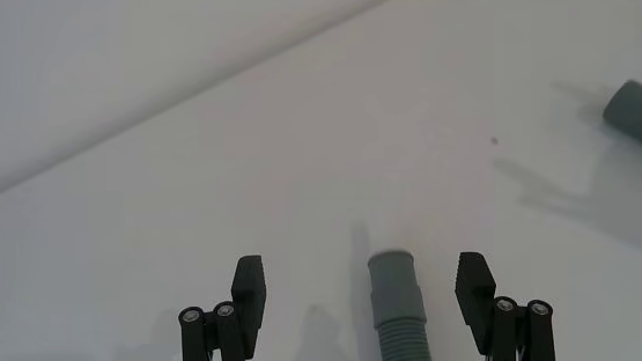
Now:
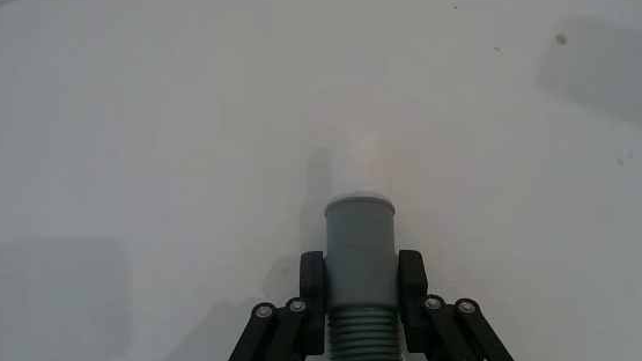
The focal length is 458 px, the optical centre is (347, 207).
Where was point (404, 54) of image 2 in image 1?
[419, 155]
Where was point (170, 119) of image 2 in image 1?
[253, 209]
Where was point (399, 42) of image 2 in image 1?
[415, 146]
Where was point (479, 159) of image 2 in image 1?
[477, 227]
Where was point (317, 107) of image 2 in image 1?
[358, 195]
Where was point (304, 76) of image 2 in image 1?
[348, 174]
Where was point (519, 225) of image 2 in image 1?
[509, 273]
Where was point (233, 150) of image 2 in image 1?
[299, 229]
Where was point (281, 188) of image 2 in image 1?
[335, 254]
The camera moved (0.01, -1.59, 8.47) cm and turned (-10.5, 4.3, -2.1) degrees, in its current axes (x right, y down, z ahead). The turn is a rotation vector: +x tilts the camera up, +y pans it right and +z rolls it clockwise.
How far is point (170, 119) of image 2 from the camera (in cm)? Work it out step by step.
Same point in image 1: (253, 209)
Lens distortion: small
Without the rotation = (253, 209) rotated by (10.5, -4.3, 2.1) degrees = (216, 119)
Disparity in x = 216 - 170 = 46 px
Pixels from centre = 216 - 347 = -131 px
Depth = (focal length × move right - pixels from centre × move ahead) / disparity = (458 × 0.01 - (-131) × 8.47) / 46 = (4.58 - (-1109.57)) / 46 = 1114.15 / 46 = 24.2 cm
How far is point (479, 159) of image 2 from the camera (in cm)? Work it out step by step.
Same point in image 1: (477, 227)
Lens distortion: small
Without the rotation = (477, 227) rotated by (10.5, -4.3, 2.1) degrees = (442, 147)
Disparity in x = 442 - 479 = -37 px
Pixels from centre = 442 - 347 = 95 px
Depth = (focal length × move right - pixels from centre × move ahead) / disparity = (458 × 0.01 - 95 × 8.47) / (-37) = (4.58 - 804.65) / (-37) = -800.07 / (-37) = 21.6 cm
